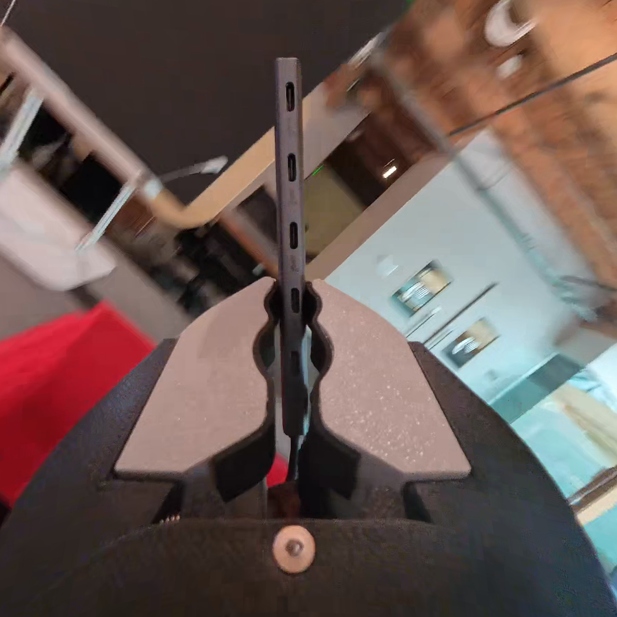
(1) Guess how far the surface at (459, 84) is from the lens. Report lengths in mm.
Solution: approx. 3728 mm
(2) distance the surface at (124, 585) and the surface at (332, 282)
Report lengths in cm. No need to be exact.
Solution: approx. 481 cm
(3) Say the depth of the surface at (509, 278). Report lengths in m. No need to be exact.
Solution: approx. 4.96 m
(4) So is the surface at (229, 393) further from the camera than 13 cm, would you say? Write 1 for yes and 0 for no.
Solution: 0
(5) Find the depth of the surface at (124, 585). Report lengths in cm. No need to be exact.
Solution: approx. 5 cm
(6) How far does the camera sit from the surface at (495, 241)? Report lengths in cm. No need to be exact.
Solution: approx. 481 cm
